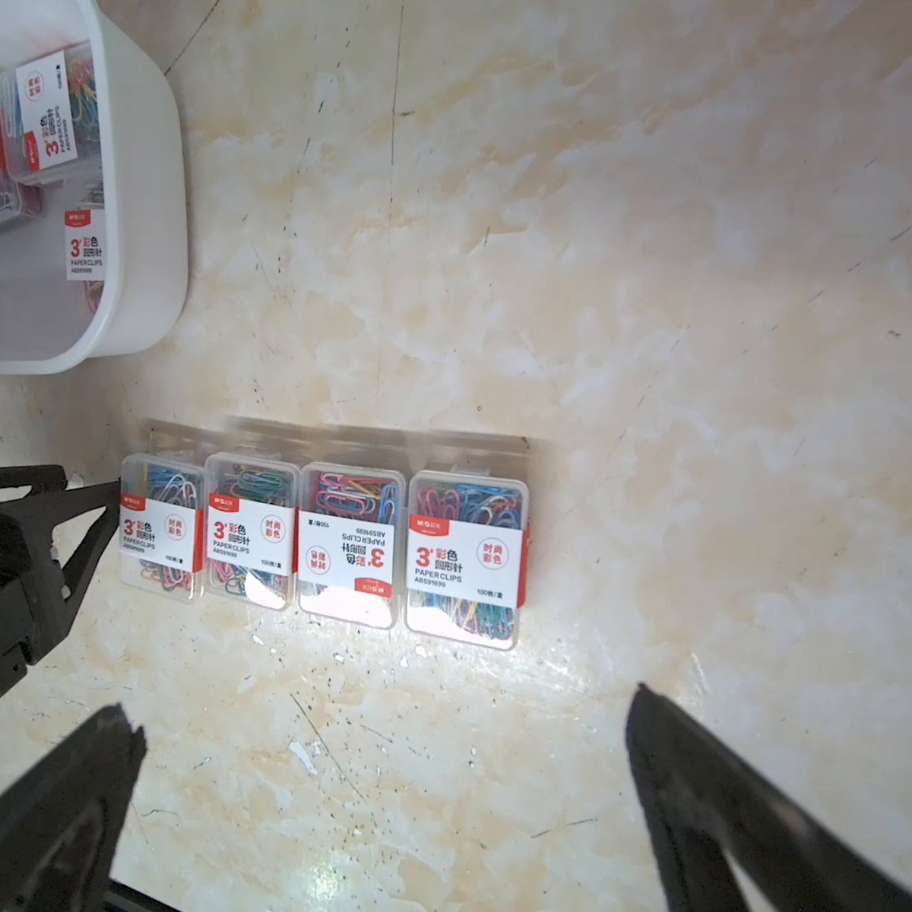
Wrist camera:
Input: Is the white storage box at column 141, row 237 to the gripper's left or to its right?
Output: Left.
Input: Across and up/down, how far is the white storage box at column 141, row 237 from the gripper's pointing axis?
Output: Left: 0.108 m and up: 0.062 m.
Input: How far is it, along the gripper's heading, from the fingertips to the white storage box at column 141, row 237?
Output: 0.175 m.
